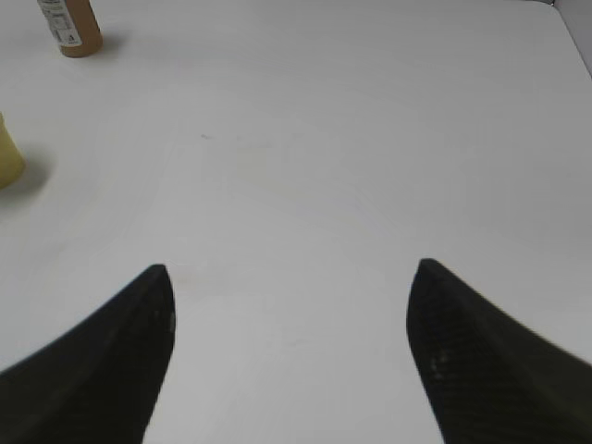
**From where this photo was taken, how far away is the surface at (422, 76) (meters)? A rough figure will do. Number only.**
0.50

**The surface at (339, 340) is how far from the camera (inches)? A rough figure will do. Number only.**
13

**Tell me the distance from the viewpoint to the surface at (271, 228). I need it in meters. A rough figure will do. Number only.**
0.38

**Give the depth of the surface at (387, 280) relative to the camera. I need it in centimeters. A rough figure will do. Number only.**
35

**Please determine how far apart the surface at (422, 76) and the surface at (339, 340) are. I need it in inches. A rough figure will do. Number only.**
13

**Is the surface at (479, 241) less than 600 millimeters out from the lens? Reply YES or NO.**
YES

